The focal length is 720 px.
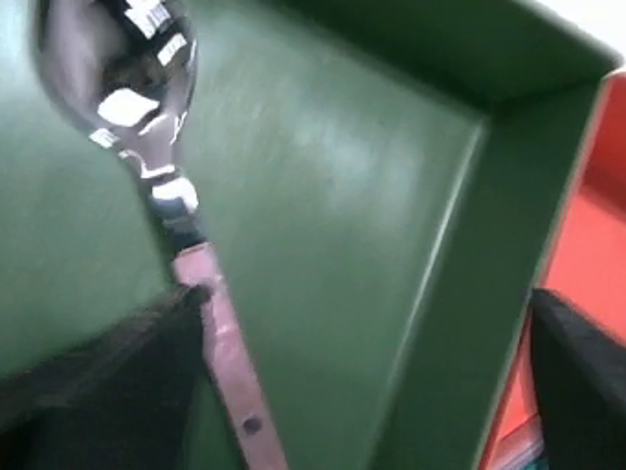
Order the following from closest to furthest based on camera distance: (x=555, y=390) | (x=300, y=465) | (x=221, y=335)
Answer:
(x=555, y=390) < (x=221, y=335) < (x=300, y=465)

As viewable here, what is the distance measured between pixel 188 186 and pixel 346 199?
0.181ft

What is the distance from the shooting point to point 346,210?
0.253 metres

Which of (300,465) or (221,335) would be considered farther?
(300,465)

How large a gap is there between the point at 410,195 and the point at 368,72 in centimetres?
4.7

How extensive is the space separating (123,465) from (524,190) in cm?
17.0

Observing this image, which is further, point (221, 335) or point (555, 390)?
point (221, 335)

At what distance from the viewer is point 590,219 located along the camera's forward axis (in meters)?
0.294

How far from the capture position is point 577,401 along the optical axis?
0.098 m

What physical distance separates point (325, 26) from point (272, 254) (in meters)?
0.080

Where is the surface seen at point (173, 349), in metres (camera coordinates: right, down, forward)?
(-0.024, 0.020, 0.128)

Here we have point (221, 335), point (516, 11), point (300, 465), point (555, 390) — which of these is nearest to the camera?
point (555, 390)

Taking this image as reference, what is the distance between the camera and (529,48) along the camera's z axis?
0.727 ft

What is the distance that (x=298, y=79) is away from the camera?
0.247m

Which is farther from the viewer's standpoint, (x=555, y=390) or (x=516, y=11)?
(x=516, y=11)

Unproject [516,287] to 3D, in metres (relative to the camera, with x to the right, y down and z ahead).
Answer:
(0.064, 0.016, 0.220)

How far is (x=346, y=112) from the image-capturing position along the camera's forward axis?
25.3 cm

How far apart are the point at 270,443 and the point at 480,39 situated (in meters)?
0.146

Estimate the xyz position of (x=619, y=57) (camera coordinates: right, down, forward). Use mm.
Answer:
(94, -55, 212)

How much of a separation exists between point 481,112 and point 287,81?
0.251 ft

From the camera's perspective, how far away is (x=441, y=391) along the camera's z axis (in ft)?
0.772

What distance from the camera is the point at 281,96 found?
245mm

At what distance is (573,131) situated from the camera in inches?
8.83
